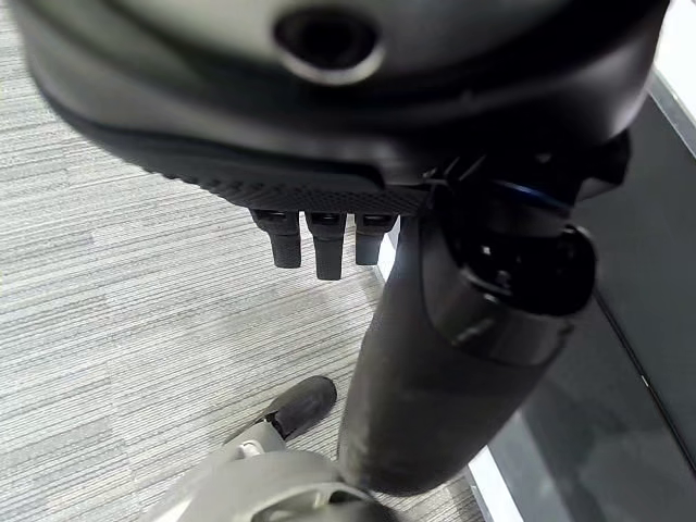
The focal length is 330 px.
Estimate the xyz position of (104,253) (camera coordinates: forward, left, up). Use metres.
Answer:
(0.549, 0.428, 0.034)

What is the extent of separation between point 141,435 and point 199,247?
305 mm

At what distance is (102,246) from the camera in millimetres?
552

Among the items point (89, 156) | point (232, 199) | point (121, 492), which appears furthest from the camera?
point (89, 156)

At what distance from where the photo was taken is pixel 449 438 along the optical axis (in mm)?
65

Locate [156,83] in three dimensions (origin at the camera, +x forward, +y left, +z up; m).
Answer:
(0.045, 0.028, 0.026)

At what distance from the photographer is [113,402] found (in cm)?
50.5

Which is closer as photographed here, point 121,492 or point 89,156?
point 121,492

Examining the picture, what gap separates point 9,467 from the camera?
466 millimetres

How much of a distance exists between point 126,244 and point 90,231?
6.3 centimetres

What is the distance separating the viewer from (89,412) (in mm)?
498

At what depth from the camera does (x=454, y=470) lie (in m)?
0.072

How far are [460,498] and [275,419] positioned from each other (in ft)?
1.123

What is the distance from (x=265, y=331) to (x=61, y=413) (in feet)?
1.038

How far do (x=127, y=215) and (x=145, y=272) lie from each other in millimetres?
108

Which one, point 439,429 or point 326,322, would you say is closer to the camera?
point 439,429

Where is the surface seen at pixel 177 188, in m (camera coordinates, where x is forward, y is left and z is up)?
(0.599, 0.334, 0.155)

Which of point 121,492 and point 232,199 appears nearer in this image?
point 232,199

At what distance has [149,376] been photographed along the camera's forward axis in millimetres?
519

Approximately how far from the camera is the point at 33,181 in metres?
0.563

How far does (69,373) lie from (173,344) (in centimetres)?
15.2

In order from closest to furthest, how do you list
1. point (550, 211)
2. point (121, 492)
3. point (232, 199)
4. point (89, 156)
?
point (550, 211) < point (232, 199) < point (121, 492) < point (89, 156)

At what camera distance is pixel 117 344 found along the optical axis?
20.57 inches
